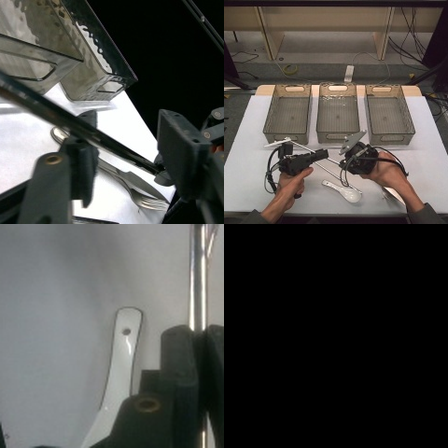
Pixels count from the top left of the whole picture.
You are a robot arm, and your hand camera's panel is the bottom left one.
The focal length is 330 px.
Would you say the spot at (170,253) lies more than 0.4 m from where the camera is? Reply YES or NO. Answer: NO
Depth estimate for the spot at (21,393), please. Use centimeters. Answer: 21.8 cm
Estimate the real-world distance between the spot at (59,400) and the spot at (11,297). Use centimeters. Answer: 7.9 cm
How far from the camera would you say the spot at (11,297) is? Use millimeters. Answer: 237 mm
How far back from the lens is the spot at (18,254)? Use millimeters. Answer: 245 mm
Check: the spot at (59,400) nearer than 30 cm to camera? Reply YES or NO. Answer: YES
